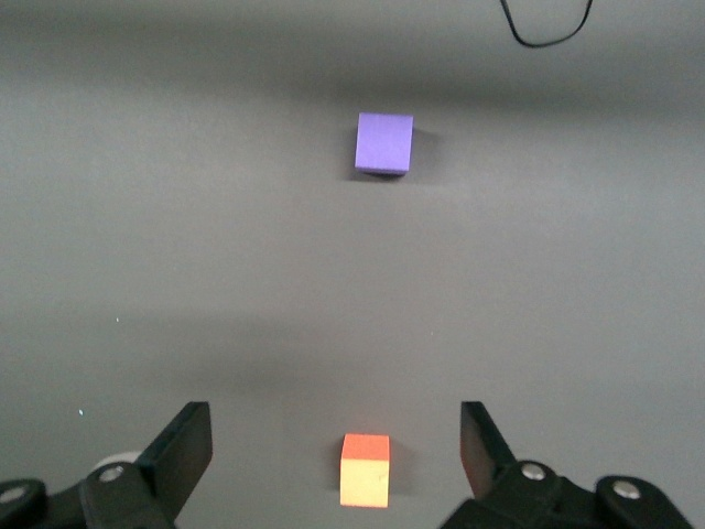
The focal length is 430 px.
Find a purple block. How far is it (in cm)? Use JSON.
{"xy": [383, 142], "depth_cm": 47.3}
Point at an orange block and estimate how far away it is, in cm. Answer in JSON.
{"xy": [366, 470], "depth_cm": 52.1}
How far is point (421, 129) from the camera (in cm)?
52.8
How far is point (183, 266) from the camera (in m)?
0.568
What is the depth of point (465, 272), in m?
0.546
